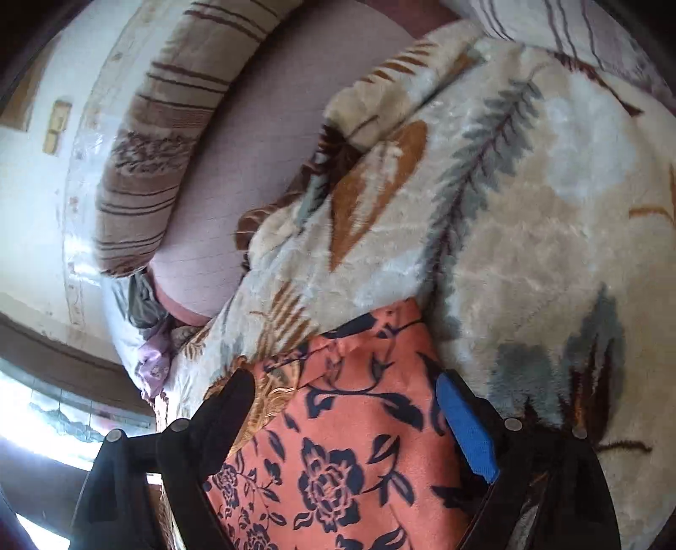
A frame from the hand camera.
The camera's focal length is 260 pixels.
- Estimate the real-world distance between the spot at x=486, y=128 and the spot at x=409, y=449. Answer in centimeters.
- It's about 23.1 cm.
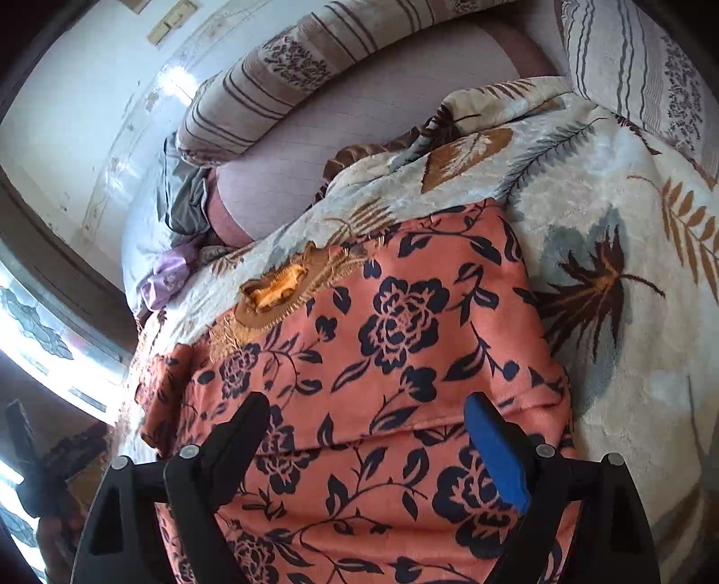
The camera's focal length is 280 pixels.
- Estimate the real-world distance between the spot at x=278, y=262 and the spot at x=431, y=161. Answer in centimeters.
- It's about 26.7 cm.
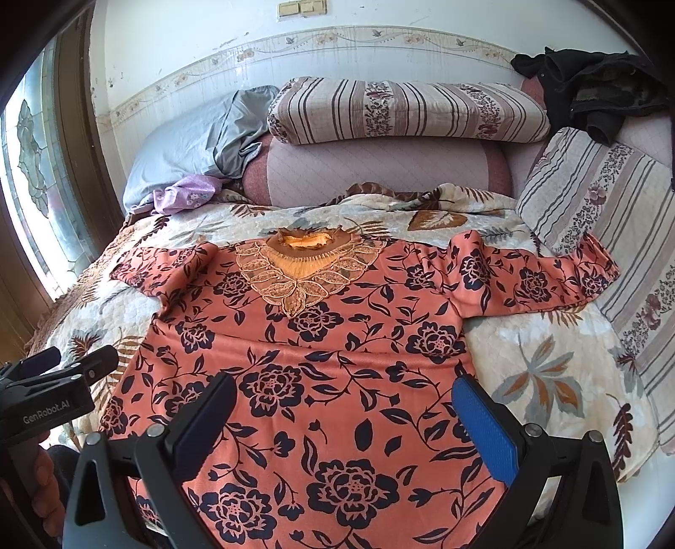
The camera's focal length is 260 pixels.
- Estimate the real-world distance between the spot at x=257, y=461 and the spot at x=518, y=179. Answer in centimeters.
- It's about 89.8 cm.
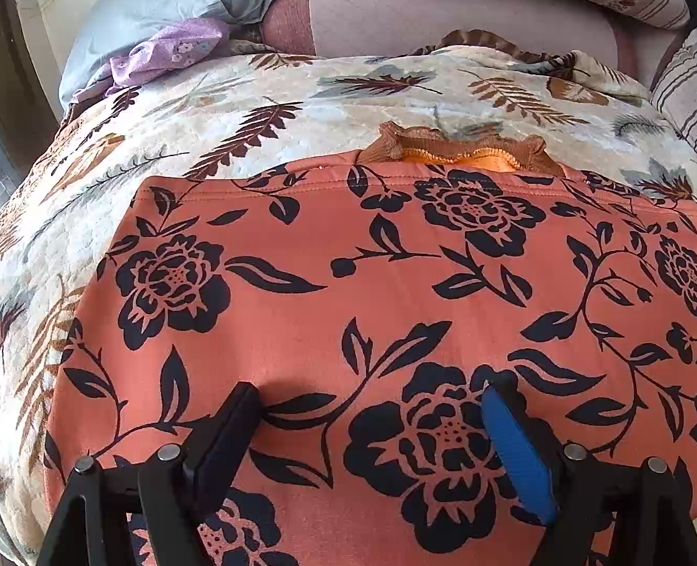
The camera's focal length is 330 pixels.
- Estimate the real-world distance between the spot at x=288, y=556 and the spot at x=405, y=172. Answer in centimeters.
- It's about 20.6 cm.
